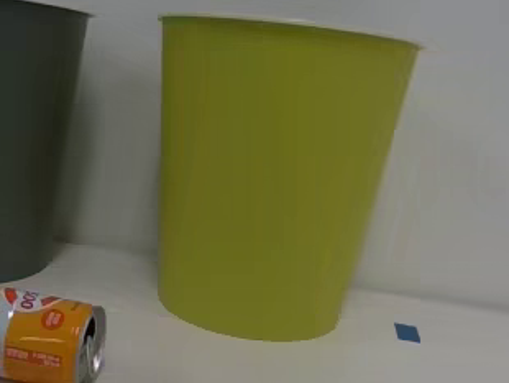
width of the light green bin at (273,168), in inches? 6.5
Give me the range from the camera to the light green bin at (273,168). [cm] 45.2
